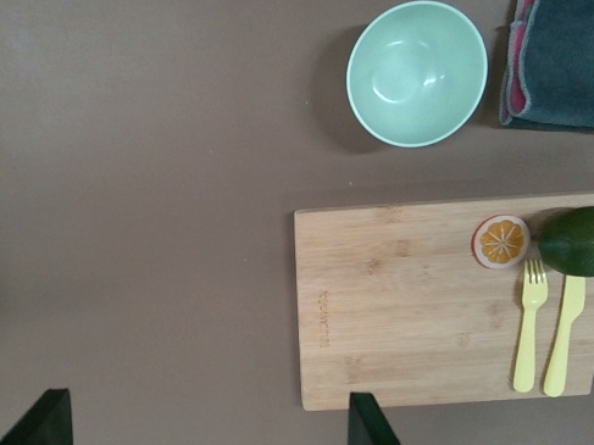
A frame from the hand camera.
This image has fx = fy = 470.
Suppose the orange slice @ (501, 239) gets the label 'smaller item' and the green bowl @ (417, 65) gets 'larger item'. Is that labeling mistaken? Return JSON. -> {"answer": "no"}
Assuming grippers parked at each side edge of the image and the closer one picks things up, will the left gripper pick up the green bowl @ (417, 65)? Return JSON. -> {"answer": "no"}
Which side border of the image, left or right, has more space between it and the green bowl @ (417, 65)? Return JSON. -> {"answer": "left"}
